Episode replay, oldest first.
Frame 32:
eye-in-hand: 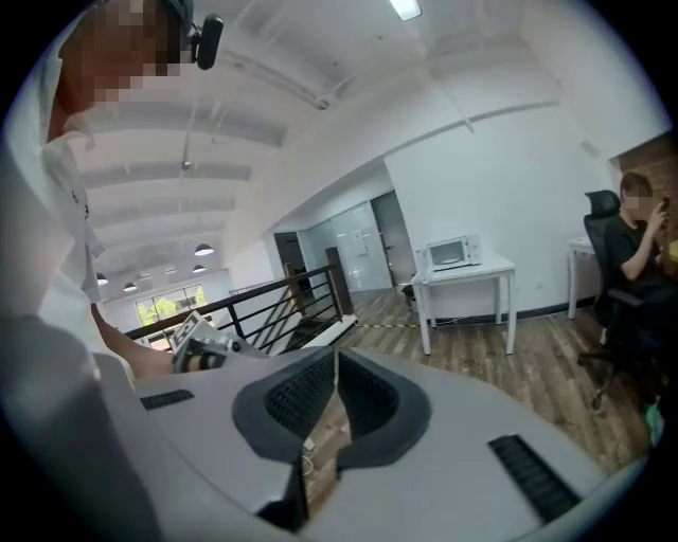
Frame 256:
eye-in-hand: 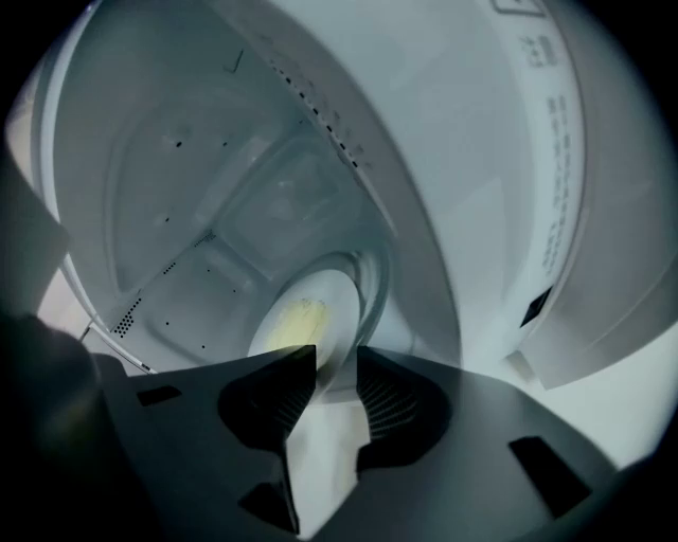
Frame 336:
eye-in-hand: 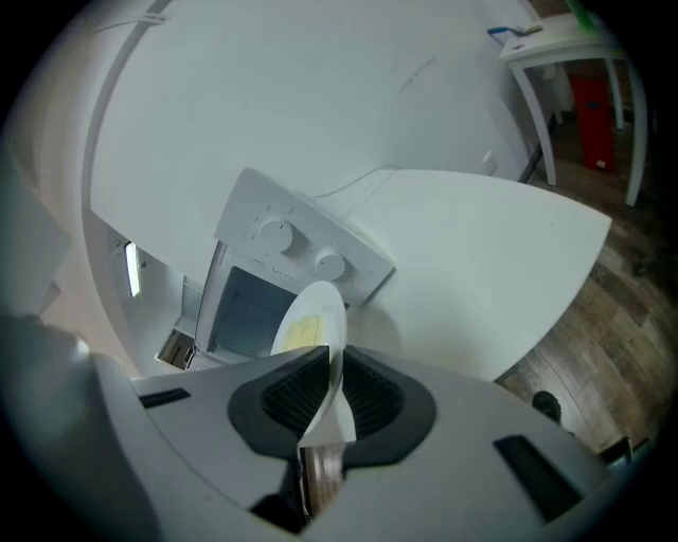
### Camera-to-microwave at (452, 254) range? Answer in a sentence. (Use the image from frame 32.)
The microwave at (452, 254) has a depth from the camera of 4.1 ft.

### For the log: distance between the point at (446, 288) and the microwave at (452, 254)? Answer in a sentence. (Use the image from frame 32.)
The 3D distance between the point at (446, 288) and the microwave at (452, 254) comes to 2.0 ft.

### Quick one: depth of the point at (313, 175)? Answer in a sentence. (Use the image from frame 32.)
The camera depth at the point at (313, 175) is 7.9 ft.

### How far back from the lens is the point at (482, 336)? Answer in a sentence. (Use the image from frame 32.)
The estimated depth of the point at (482, 336) from the camera is 4.2 ft.

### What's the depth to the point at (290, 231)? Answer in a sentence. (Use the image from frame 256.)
Relative to the camera, the point at (290, 231) sits at a depth of 1.0 ft.

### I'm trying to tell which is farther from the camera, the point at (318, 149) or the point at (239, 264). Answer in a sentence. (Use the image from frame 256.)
Of the point at (318, 149) and the point at (239, 264), the more distant from the viewpoint is the point at (239, 264).

